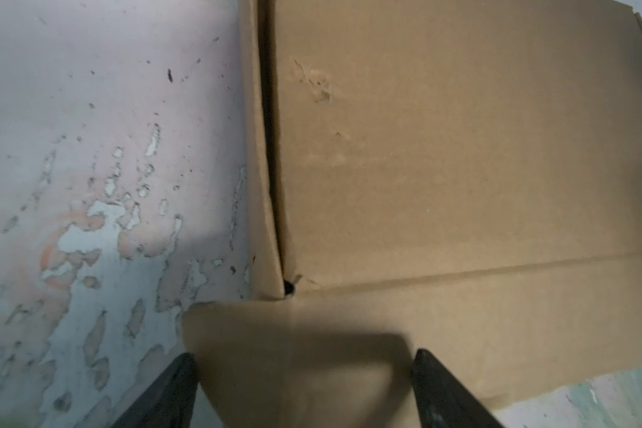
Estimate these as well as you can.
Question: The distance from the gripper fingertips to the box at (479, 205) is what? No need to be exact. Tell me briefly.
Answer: Roughly 9 cm.

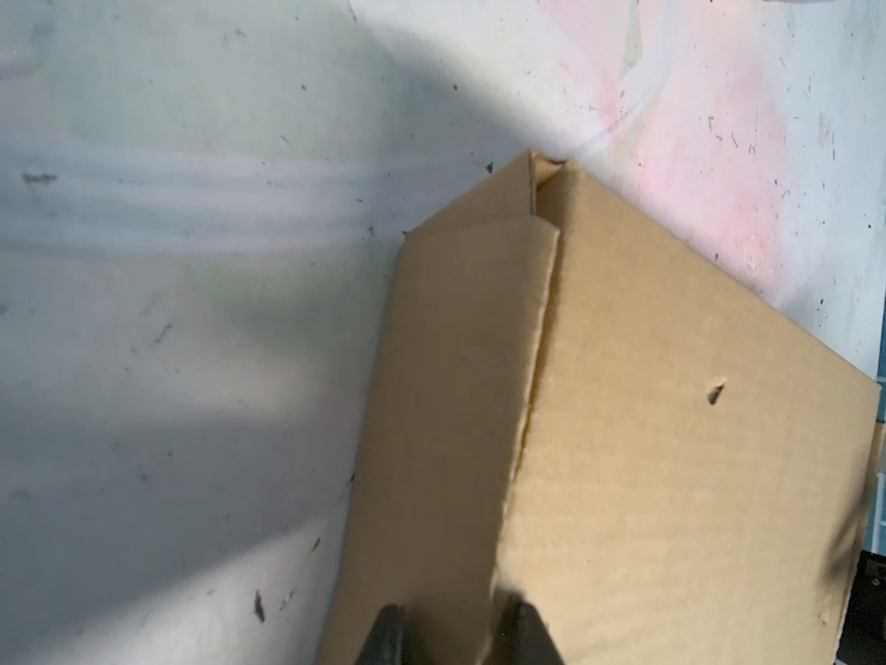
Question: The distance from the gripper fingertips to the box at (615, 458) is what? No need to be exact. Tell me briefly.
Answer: Roughly 5 cm.

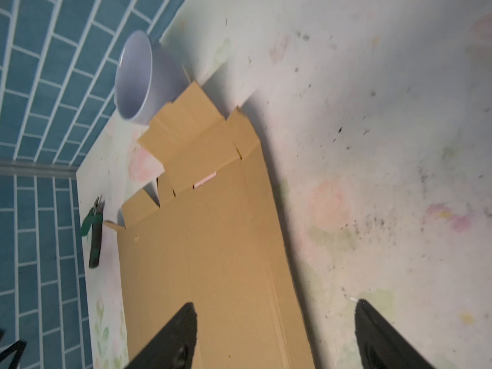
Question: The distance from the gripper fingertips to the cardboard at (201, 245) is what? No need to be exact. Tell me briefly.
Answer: Roughly 26 cm.

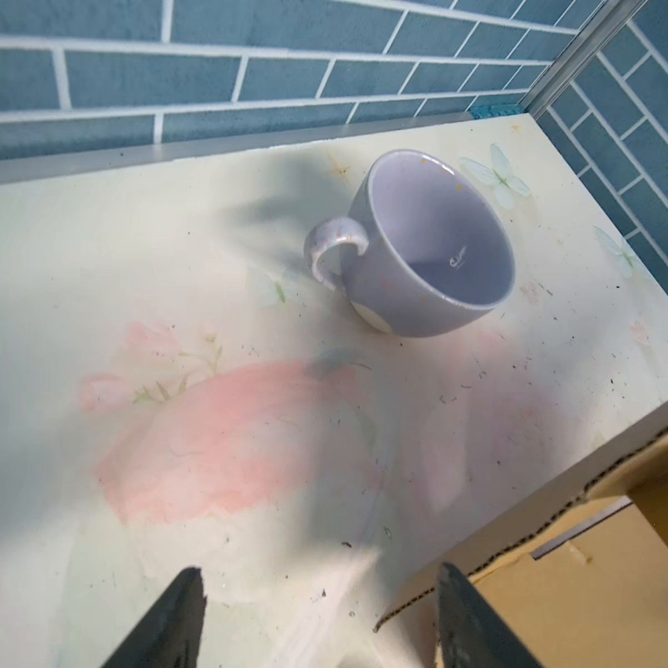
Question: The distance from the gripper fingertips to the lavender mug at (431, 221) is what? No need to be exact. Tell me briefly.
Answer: Roughly 27 cm.

